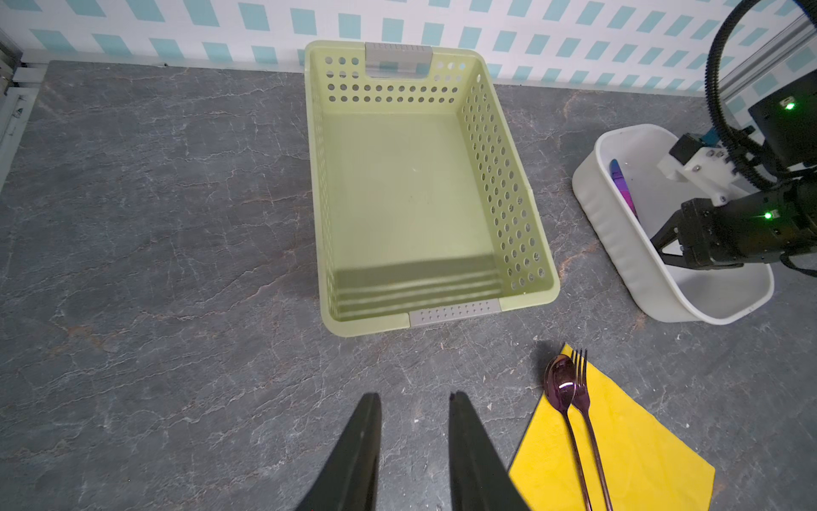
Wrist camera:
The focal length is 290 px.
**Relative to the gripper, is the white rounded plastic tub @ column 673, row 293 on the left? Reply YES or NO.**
NO

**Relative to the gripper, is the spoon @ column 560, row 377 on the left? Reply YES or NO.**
NO

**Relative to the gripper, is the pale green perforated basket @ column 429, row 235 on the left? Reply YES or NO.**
NO

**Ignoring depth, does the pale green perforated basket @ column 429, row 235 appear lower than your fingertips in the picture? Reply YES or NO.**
NO.

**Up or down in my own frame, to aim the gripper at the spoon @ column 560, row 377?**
For pointing at the spoon @ column 560, row 377, the required vertical shift in the tool frame is down.

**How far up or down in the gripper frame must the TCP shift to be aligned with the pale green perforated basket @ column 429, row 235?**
You'd move 5.4 centimetres down.

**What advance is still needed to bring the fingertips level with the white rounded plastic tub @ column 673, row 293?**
About 19.2 centimetres.

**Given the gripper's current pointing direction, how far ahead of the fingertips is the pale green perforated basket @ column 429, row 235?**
Estimated 25.0 centimetres.

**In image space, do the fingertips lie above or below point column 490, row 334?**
The fingertips appear below point column 490, row 334 in the photo.

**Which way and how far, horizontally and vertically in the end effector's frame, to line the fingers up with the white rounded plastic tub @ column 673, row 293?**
The gripper should go 28.6 centimetres right and 9.5 centimetres down.

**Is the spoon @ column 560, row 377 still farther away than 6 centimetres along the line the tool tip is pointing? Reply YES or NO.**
YES

